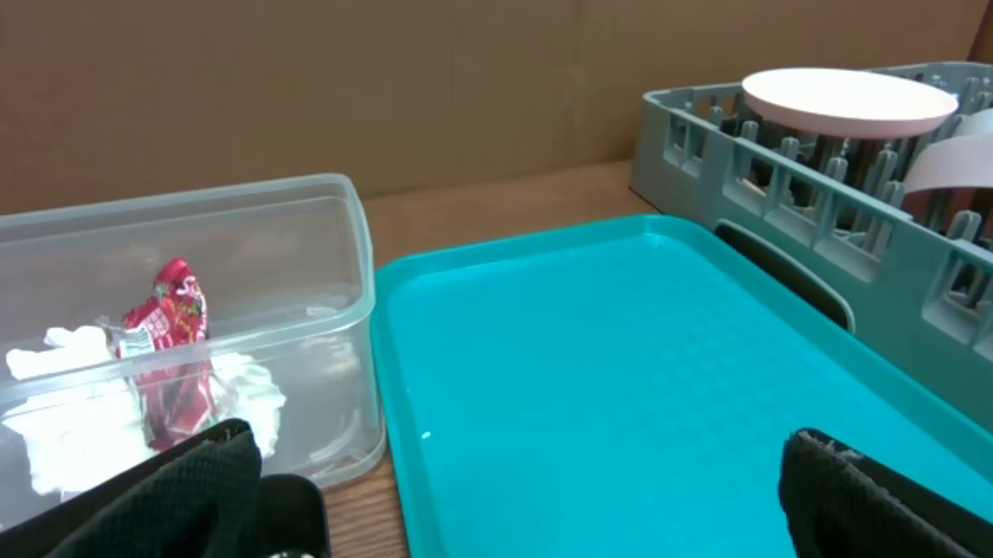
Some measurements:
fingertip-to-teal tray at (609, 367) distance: 27 cm
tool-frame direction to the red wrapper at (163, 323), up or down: Down
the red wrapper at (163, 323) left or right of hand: Left
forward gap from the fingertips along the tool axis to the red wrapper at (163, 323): 21 cm
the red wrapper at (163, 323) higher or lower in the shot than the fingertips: Higher
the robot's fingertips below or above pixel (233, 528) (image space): Above
